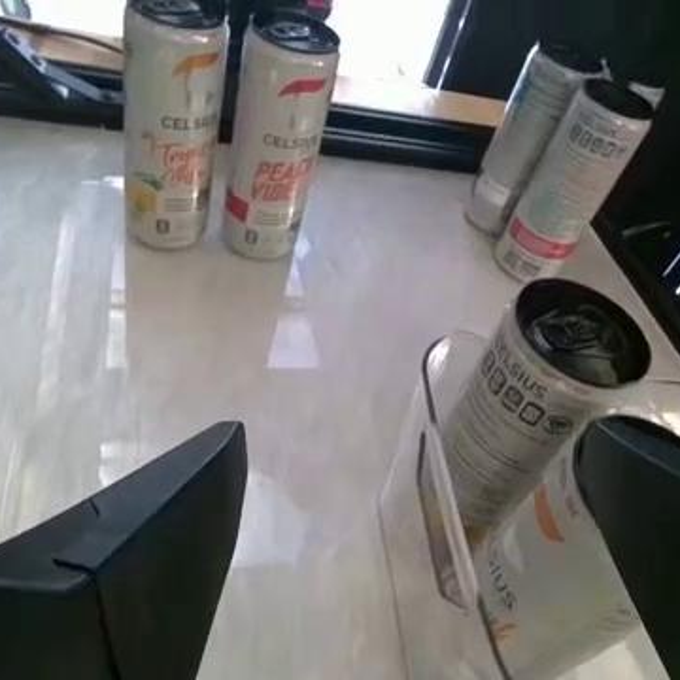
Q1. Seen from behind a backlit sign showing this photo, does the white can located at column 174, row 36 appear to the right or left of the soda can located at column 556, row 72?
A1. right

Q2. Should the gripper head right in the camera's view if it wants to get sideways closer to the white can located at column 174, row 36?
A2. no

